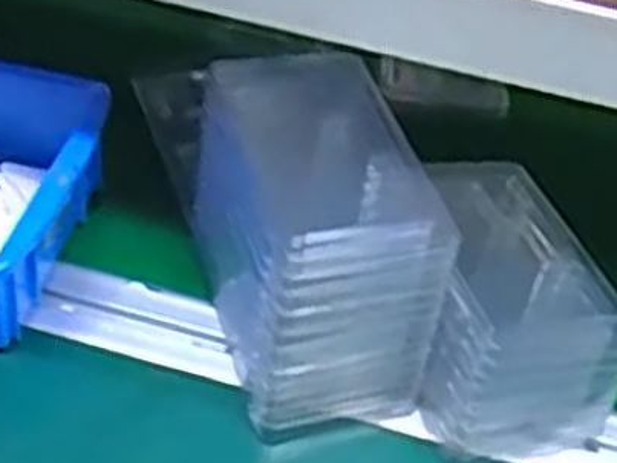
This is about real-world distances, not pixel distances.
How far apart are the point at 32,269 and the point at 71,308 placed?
2.9 centimetres

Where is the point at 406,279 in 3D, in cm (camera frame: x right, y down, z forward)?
(4.0, 1.9, 47.4)

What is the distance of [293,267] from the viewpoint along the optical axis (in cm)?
45.2

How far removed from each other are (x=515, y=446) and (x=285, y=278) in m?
0.141

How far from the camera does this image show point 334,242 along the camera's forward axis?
1.494ft

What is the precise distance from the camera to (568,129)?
67.4 cm

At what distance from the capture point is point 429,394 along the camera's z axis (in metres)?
0.526

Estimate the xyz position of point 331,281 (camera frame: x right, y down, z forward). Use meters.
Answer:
(0.009, 0.020, 0.462)

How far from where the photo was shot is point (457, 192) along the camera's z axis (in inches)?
21.84

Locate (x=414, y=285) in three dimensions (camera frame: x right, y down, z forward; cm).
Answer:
(4.3, 2.2, 47.8)

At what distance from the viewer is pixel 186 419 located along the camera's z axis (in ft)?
1.710

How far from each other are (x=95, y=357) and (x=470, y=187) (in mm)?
193

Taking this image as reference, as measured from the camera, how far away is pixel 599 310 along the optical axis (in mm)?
535

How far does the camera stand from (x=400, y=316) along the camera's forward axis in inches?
19.23

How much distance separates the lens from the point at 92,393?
0.527m
